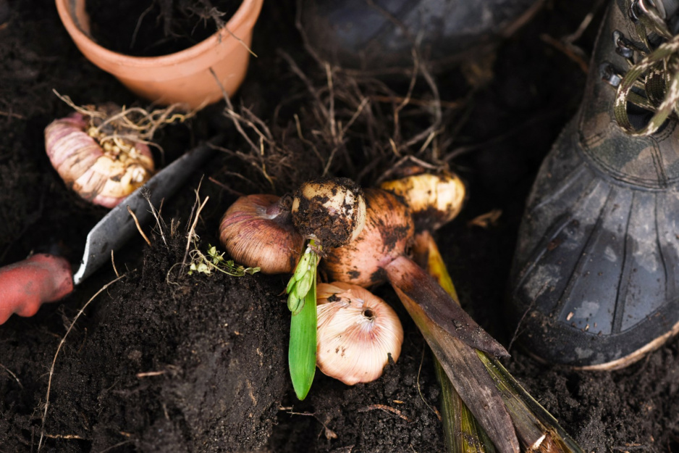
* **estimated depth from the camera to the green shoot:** 0.35 m
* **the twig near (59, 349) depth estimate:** 0.37 m
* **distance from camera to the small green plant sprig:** 0.34 m
